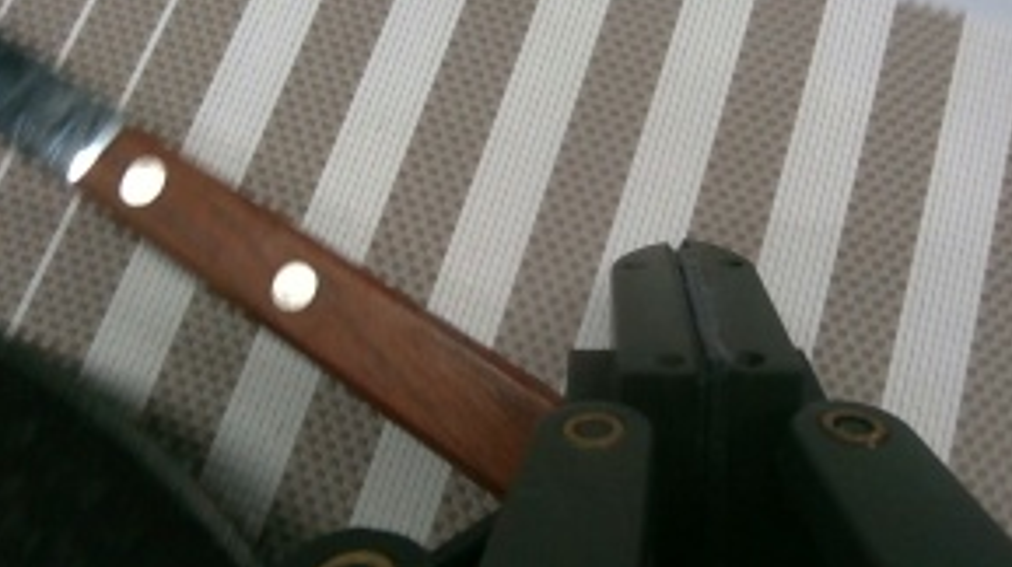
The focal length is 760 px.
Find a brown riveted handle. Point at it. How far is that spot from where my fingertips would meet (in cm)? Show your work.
Where the fingertips would meet: pixel (664, 306), depth ≈ 11.2 cm
Brown riveted handle: pixel (439, 383), depth ≈ 8.2 cm
Ahead = object depth - fingertip depth = 8.2 - 11.2 = -3.0 cm
Right of the fingertips ≈ -2.7 cm
Down from the fingertips ≈ 0.7 cm
Total distance = sqrt(ahead^2 + right^2 + down^2) = sqrt((-3.0)^2 + (-2.7)^2 + 0.7^2) = 4.1 cm
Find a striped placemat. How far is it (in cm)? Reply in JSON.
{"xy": [520, 85], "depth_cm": 12.1}
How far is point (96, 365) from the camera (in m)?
0.11
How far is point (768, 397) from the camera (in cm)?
7.5
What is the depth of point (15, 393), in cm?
8.7
